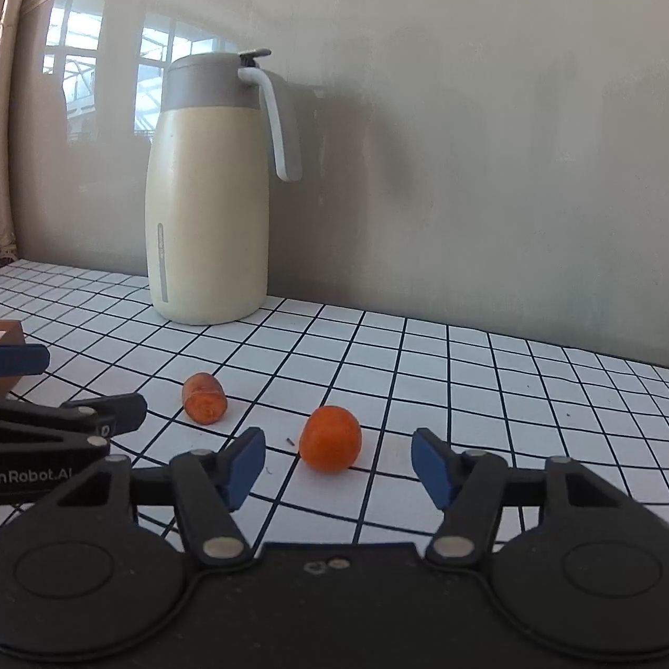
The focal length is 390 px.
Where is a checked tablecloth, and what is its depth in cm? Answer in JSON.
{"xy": [507, 407], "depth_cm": 30.3}
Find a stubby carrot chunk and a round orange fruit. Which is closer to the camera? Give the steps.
Stubby carrot chunk: pixel (204, 398), depth: about 24.8 cm
Round orange fruit: pixel (330, 439), depth: about 21.6 cm
Compare the depths: 21.6 < 24.8
Closer to the camera: round orange fruit
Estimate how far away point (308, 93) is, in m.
0.388
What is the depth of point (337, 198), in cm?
43.7
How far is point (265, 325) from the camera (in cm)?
39.8
